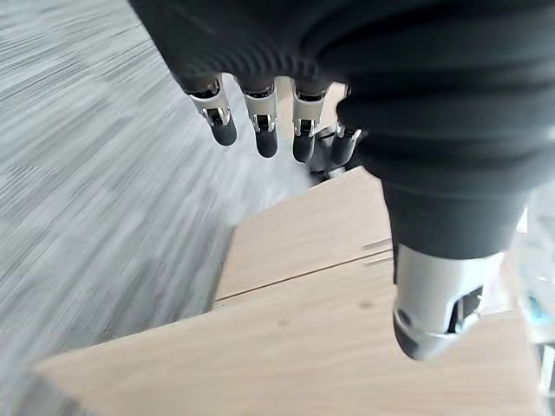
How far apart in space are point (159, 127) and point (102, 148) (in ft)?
0.827

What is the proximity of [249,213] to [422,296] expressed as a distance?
1.258m

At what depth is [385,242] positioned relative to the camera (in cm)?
68.7

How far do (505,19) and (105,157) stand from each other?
0.963 m

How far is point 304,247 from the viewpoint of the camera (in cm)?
84.0

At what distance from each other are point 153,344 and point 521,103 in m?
0.435

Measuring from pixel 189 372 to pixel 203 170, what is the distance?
887 millimetres

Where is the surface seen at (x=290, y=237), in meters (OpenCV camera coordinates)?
(0.023, 0.049, 0.909)

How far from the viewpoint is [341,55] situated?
50 mm

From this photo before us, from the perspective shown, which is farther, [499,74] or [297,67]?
[297,67]

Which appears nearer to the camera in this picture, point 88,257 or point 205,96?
point 205,96

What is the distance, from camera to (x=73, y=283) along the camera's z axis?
0.630 meters

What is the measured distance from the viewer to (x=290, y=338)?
0.944 feet

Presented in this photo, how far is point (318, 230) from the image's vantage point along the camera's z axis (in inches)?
33.71

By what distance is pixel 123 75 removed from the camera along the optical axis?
37.41 inches

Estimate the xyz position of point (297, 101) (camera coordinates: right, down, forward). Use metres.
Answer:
(0.008, -0.063, 0.142)

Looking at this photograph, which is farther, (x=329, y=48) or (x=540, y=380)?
(x=540, y=380)

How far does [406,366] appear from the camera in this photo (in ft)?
0.851

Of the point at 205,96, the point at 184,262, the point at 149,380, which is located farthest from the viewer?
the point at 184,262

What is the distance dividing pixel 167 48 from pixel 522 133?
0.275ft

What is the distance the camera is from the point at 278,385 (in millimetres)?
338

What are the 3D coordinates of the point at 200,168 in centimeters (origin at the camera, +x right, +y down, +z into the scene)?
(-34.1, -22.7, 112.3)

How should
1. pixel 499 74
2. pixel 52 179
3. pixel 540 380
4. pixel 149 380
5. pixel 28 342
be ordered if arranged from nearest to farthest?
pixel 499 74 < pixel 540 380 < pixel 149 380 < pixel 28 342 < pixel 52 179
